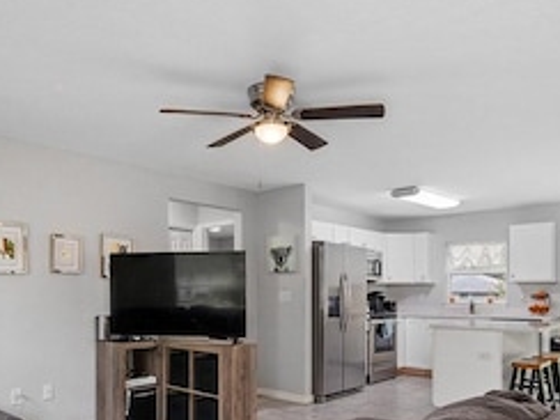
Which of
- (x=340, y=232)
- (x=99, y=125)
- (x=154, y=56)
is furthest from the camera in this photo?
(x=340, y=232)

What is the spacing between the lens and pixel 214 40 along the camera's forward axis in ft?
8.70

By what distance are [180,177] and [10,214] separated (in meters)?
1.75

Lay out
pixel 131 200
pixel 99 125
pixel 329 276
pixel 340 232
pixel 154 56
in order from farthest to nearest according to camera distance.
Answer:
pixel 340 232 > pixel 329 276 > pixel 131 200 > pixel 99 125 > pixel 154 56

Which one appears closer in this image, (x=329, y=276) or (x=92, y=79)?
(x=92, y=79)

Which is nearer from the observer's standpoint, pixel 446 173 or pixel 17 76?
pixel 17 76

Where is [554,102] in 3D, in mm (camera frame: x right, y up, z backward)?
(1645, 606, -3445)

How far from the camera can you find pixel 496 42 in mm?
2695

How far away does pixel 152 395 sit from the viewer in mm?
4436

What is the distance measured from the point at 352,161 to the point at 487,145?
3.62 feet

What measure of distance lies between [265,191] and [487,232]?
3.24 meters

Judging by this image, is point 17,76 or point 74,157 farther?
point 74,157

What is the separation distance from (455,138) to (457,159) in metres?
0.64

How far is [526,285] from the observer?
703cm

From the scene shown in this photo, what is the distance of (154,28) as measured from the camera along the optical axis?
2.55 metres

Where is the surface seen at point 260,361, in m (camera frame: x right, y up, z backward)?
(-0.23, -1.81, -6.12)

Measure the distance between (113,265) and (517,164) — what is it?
361 centimetres

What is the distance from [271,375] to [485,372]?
7.47ft

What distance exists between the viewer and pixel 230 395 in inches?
158

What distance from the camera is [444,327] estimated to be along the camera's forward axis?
17.6ft

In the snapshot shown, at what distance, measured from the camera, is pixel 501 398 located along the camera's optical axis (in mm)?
1843

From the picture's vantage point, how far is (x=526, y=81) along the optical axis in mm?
3132

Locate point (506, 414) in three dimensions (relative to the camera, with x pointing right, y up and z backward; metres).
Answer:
(0.71, -0.65, -1.64)
